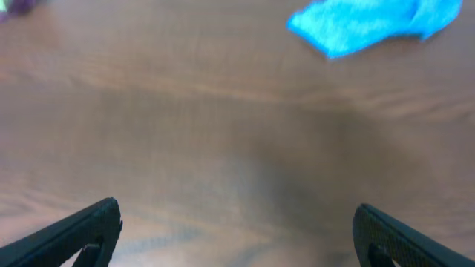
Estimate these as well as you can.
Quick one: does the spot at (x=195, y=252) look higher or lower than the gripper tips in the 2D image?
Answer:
In the 2D image, the spot at (x=195, y=252) appears lower than the gripper tips.
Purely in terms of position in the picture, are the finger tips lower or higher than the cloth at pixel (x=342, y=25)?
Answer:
In the picture, the finger tips appear lower than the cloth at pixel (x=342, y=25).
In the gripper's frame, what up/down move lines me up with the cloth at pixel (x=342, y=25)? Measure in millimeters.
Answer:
It's 68mm up.
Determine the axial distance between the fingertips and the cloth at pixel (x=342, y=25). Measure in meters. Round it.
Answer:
0.35m in the pointing direction.
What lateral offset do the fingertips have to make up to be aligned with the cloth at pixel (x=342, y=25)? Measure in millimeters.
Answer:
170mm to the right or so.
